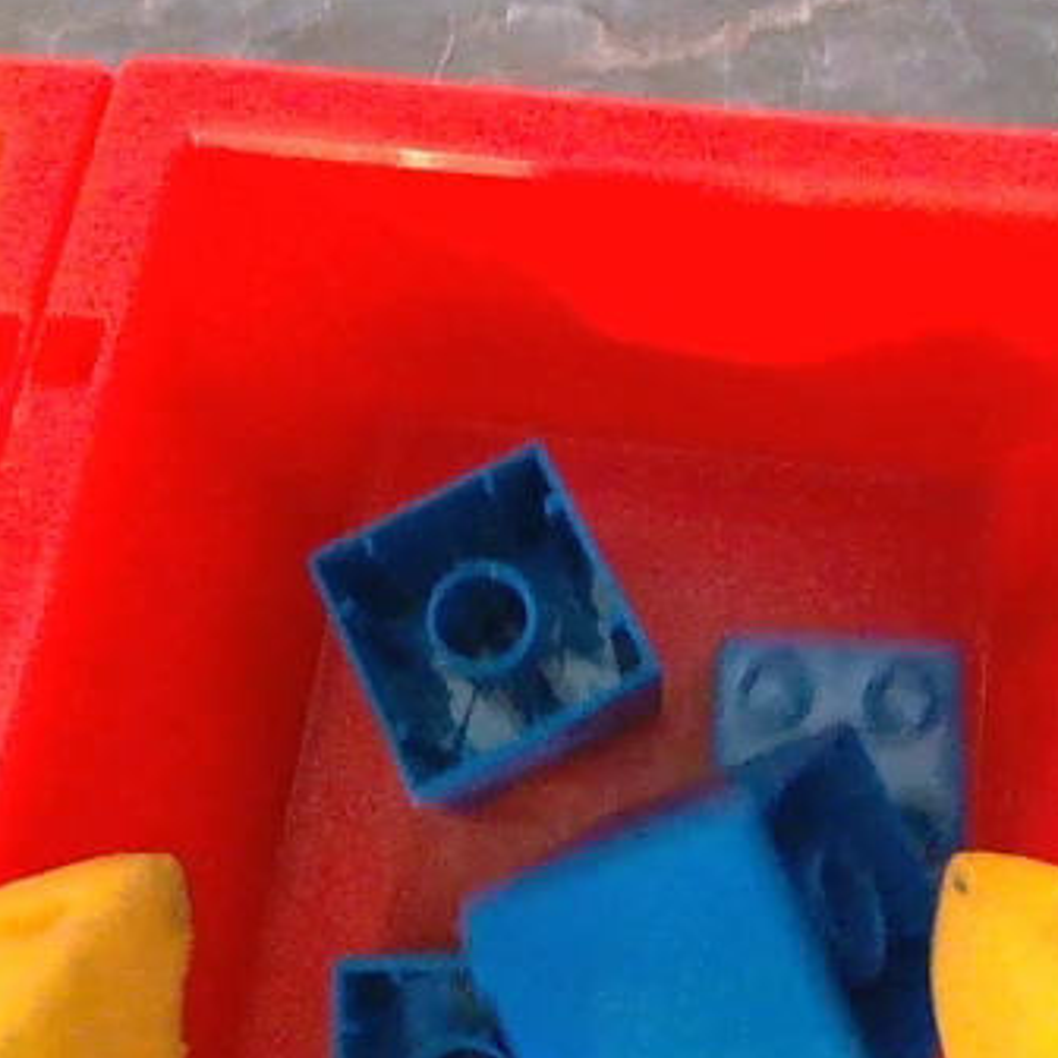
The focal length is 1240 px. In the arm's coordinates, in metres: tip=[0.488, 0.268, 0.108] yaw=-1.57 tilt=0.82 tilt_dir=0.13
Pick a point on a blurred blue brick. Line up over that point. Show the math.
Blurred blue brick: at (675, 984)
Going straight down, the gripper lands at: (609, 913)
Error right in the image ≈ 0.006 m
Error up in the image ≈ -0.007 m
Image right, in the arm's axes = (cos(yaw), sin(yaw)) = (cos(-1.57), sin(-1.57)) = (0.001, -1.000)
Image up, in the arm's axes = (-sin(yaw), cos(yaw)) = (1.000, 0.001)
Move = error right · image right + error up · image up = 0.006 · (0.001, -1.000) + (-0.007) · (1.000, 0.001) = (-0.007, -0.006) m
Goal = tip + move = (0.488, 0.268) + (-0.007, -0.006) = (0.481, 0.262) m
Length of the move = √((-0.007)² + (-0.006)²) = 0.009 m
Lined up before the move (within 0.02 m)? 0.009 < 0.02, so yes
